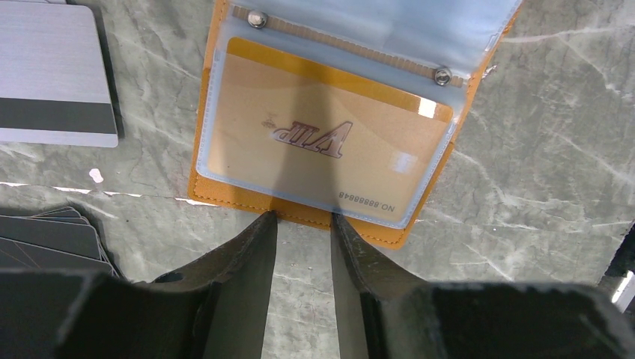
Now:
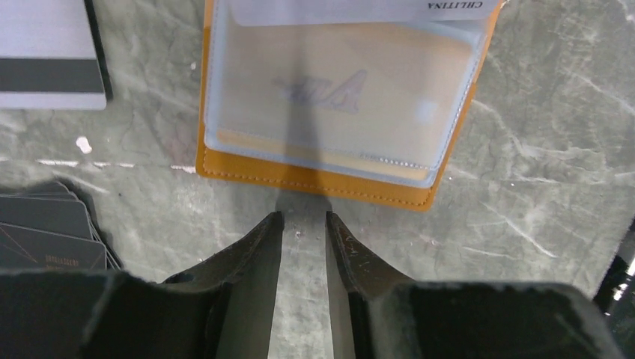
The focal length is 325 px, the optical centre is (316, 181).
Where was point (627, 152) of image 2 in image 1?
[604, 205]
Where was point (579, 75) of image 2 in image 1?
[560, 135]
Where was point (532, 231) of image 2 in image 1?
[512, 272]
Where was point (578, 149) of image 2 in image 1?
[558, 200]
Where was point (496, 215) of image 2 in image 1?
[478, 256]
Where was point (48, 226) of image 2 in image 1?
[61, 246]
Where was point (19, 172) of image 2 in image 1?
[36, 196]
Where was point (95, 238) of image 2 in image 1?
[103, 258]
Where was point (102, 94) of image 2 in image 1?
[115, 133]
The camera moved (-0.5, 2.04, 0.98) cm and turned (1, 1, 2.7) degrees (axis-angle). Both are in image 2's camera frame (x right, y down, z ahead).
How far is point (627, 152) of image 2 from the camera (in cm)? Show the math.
Match in image 1: (604, 205)
Lens distortion: small
Corrected for the turn = (604, 205) rotated by (-1, -1, -2.7) degrees = (595, 197)
Parallax in y = 197 - 152 = 45 px
Pixels from centre = 197 - 181 = 16 px
Depth = (focal length · move down - pixels from centre · move ahead) / parallax = (325 · 2.04 - 16 · 0.98) / 45 = (663 - 15.68) / 45 = 647.32 / 45 = 14.4 cm
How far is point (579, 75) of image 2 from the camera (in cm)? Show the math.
Match in image 1: (560, 135)
Lens distortion: small
Corrected for the turn = (560, 135) rotated by (-1, -1, -2.7) degrees = (548, 130)
Parallax in y = 130 - 75 = 55 px
Pixels from centre = 130 - 181 = -51 px
Depth = (focal length · move down - pixels from centre · move ahead) / parallax = (325 · 2.04 - (-51) · 0.98) / 55 = (663 - (-49.98)) / 55 = 712.98 / 55 = 13.0 cm
